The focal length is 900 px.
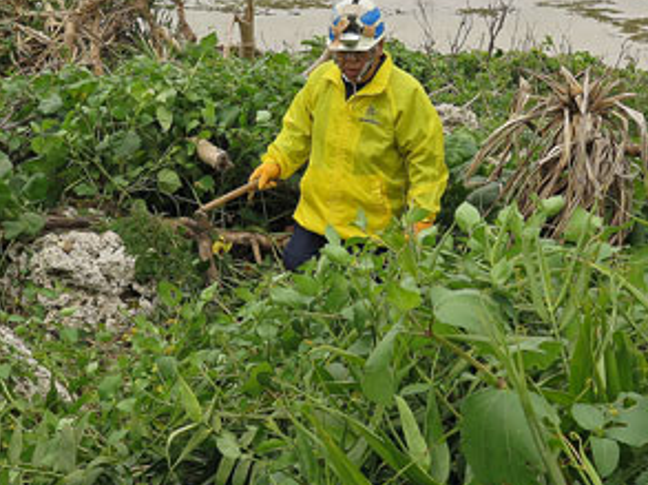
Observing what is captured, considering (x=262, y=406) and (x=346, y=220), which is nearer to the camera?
(x=262, y=406)

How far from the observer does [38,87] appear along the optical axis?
5.89m

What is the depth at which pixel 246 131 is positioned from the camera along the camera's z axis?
18.0ft

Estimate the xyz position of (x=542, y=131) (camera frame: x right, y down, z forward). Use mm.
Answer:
(1054, -532, 4223)

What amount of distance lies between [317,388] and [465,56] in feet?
21.9

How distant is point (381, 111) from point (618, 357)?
3458 millimetres

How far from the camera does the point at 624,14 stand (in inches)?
1118

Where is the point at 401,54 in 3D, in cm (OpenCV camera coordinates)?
(67, -163, 766)

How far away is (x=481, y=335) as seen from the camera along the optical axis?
1.17 m

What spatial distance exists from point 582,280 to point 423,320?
0.26 metres

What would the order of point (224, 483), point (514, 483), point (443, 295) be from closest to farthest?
point (514, 483) < point (443, 295) < point (224, 483)

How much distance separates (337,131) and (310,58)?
2098mm

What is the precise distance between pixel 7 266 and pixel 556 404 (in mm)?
4034

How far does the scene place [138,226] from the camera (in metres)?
4.97

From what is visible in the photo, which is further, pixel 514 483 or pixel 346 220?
pixel 346 220

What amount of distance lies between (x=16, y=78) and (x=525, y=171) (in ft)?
12.3

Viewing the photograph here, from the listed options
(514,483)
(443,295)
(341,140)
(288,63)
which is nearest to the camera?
(514,483)

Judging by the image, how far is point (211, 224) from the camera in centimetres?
531

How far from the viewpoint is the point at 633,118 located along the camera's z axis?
395cm

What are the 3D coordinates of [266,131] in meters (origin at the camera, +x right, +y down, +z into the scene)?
(-0.35, -0.68, 5.56)

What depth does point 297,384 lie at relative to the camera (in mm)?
1823

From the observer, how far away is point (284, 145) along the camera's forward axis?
16.3ft
